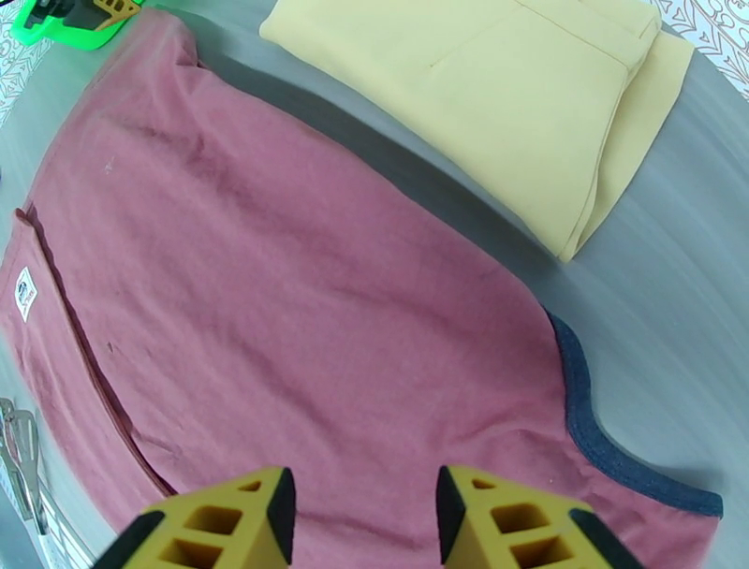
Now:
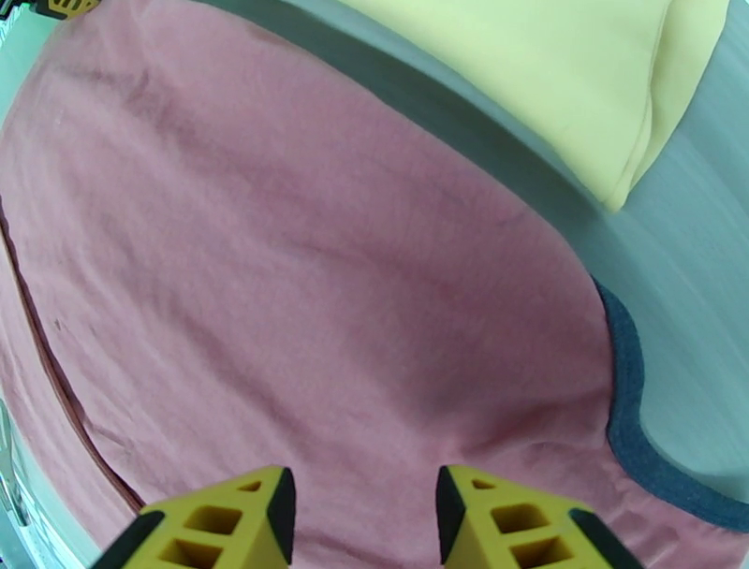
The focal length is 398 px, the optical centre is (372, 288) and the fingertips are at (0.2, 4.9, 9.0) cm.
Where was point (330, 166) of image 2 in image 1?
[364, 234]
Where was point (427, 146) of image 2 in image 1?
[433, 225]
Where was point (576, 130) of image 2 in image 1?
[537, 208]
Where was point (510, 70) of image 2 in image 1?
[494, 166]
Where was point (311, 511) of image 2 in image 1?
[338, 497]
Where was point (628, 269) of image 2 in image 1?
[580, 305]
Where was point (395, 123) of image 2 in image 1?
[412, 209]
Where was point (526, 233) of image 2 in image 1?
[498, 282]
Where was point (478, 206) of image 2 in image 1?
[466, 265]
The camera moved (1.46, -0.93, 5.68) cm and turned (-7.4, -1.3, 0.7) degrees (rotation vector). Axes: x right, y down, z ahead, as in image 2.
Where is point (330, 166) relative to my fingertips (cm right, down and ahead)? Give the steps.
In image 1: (364, 234)
Lens distortion: small
Without the rotation = (364, 234) rotated by (7.4, 1.3, -0.7) degrees = (372, 180)
Parallax in x = 372 - 330 = 42 px
Pixels from centre = 372 - 372 = 0 px
Depth = (focal length * move right - pixels from centre * move ahead) / parallax = (398 * 1.46 - 0 * 5.68) / 42 = (581.08 - 0) / 42 = 581.08 / 42 = 13.8 cm
Right of the camera ≈ -1.5 cm
Down from the camera ≈ -4.4 cm
Offset = (right, down, depth) - fingertips = (-1.5, -4.4, 13.8) - (0.2, 4.9, 9.0) = (-1.7, -9.3, 4.8) cm
Between the fingers? no
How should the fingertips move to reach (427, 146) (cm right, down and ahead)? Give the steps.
In image 1: (433, 225)
Lens distortion: too large to triangulate
Estimated depth ≈ 12.4 cm
Right of the camera ≈ 1.8 cm
Down from the camera ≈ -4.7 cm
Offset = (right, down, depth) - fingertips = (1.8, -4.7, 12.4) - (0.2, 4.9, 9.0) = (1.6, -9.6, 3.4) cm
Between the fingers? no
